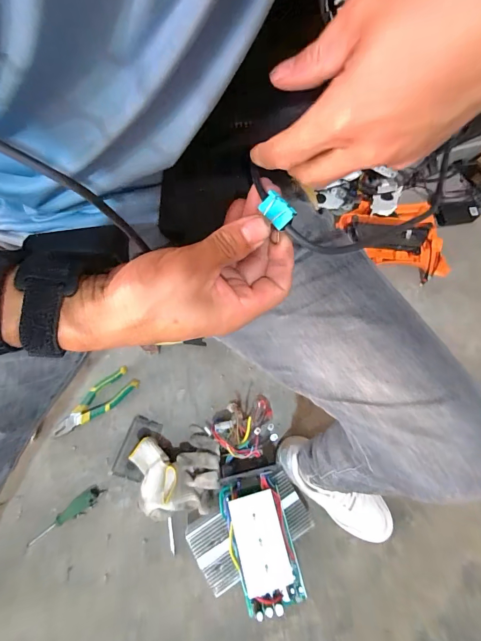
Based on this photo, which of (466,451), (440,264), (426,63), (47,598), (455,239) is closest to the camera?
(426,63)

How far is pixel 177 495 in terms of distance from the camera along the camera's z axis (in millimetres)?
674

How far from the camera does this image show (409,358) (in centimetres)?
30.3

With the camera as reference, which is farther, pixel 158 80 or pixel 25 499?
pixel 25 499

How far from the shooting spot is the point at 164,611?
0.66m

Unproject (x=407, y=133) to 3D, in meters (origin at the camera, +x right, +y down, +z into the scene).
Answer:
(0.077, -0.086, 0.161)

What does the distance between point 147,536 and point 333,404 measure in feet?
1.90

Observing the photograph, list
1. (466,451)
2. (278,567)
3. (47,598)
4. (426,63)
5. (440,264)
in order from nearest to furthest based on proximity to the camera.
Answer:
(426,63) → (466,451) → (278,567) → (47,598) → (440,264)

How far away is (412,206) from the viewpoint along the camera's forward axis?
87.8cm

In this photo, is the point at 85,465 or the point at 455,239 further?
the point at 455,239

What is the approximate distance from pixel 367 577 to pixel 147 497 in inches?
17.91

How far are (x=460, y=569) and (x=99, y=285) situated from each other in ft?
2.82

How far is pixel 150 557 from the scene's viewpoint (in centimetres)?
69.2

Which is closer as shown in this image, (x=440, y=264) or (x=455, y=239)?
(x=440, y=264)

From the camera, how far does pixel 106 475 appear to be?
729 mm

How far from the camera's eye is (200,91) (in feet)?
0.64

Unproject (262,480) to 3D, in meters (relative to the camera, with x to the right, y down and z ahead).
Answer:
(0.040, 0.296, 0.647)

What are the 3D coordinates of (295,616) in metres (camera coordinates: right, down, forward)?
(0.105, 0.571, 0.674)

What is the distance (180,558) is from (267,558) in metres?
0.20

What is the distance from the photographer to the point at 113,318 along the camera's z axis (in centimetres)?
20.8

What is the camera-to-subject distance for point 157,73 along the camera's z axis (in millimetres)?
183

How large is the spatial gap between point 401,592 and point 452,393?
2.005 feet

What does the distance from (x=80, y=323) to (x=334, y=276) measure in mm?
218
